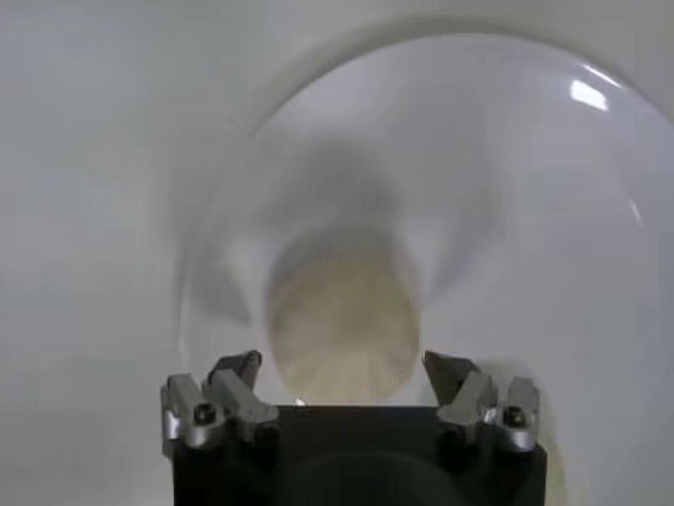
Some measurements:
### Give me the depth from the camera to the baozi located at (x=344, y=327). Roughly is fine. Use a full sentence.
The depth of the baozi located at (x=344, y=327) is 10 inches.

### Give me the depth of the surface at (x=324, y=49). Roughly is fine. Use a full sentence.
The depth of the surface at (x=324, y=49) is 10 inches.

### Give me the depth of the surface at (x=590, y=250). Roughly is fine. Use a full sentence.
The depth of the surface at (x=590, y=250) is 11 inches.

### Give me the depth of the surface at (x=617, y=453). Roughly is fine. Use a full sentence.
The depth of the surface at (x=617, y=453) is 11 inches.

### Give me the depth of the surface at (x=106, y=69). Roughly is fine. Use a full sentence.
The depth of the surface at (x=106, y=69) is 10 inches.

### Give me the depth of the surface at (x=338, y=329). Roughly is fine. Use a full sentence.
The depth of the surface at (x=338, y=329) is 10 inches.

